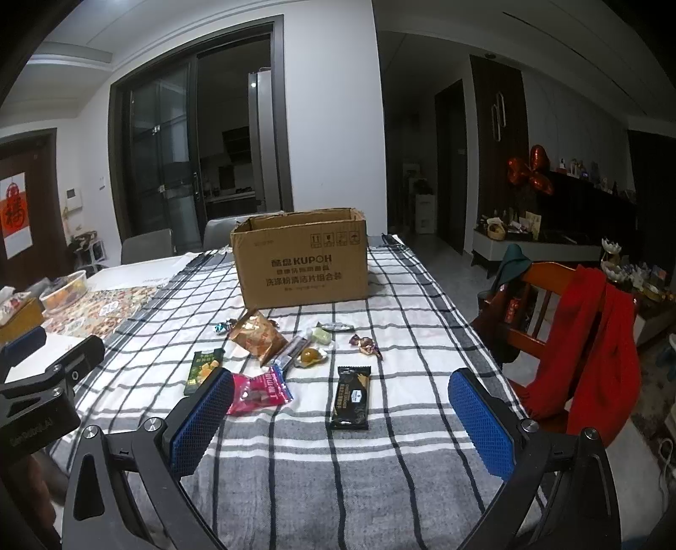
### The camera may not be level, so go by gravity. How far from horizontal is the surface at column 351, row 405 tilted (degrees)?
1°

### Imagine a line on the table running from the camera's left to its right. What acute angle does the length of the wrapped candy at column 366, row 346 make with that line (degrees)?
42°

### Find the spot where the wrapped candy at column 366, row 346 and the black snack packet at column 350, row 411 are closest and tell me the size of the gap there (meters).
0.036 m

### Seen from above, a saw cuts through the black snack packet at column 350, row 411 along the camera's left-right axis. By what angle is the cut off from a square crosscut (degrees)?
8°

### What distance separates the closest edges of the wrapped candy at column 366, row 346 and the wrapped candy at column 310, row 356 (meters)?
0.039 m

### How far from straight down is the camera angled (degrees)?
67°

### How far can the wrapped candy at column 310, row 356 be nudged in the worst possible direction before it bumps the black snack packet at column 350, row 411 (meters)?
0.035 m

